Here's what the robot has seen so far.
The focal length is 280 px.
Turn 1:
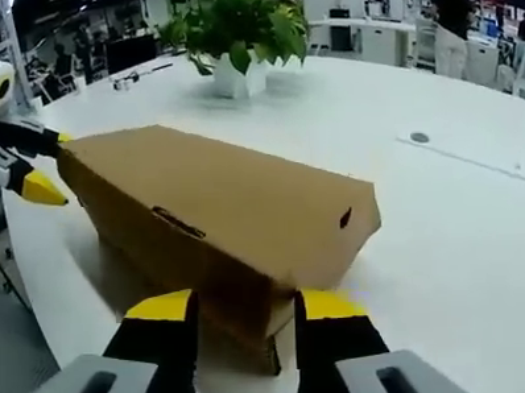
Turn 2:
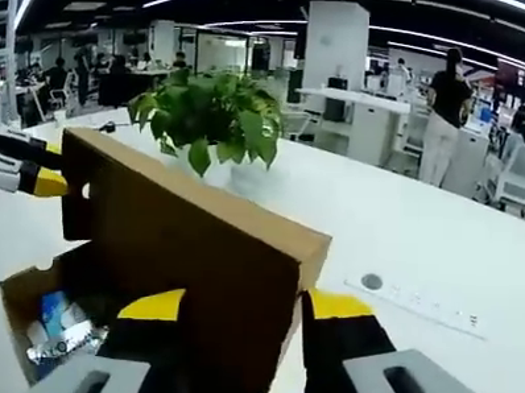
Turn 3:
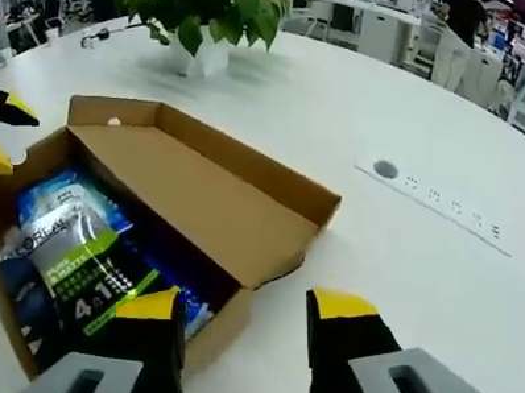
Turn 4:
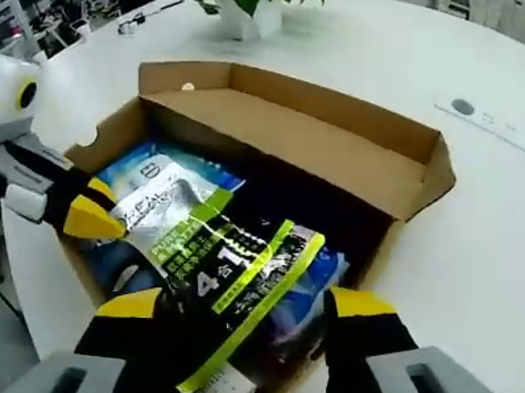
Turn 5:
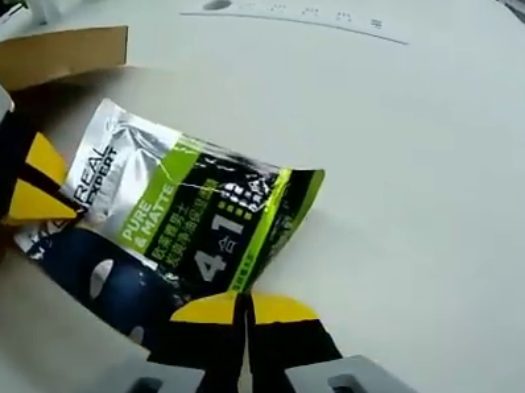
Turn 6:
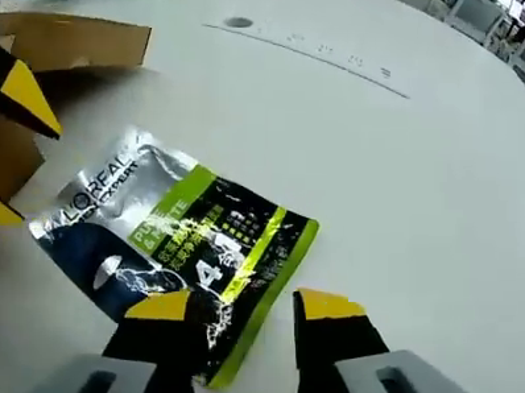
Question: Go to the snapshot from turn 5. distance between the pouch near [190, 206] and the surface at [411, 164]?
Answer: approx 0.143 m

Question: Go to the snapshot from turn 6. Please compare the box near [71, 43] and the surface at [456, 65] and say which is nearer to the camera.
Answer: I'd say the box near [71, 43].

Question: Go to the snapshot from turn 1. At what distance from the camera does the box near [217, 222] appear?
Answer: It's roughly 0.133 m from the lens.

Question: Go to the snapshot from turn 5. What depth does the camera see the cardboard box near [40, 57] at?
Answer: The depth is 0.127 m.

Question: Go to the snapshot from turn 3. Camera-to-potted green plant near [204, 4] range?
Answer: Its depth is about 0.422 m.

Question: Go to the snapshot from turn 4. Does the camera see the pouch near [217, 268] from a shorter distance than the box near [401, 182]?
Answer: Yes

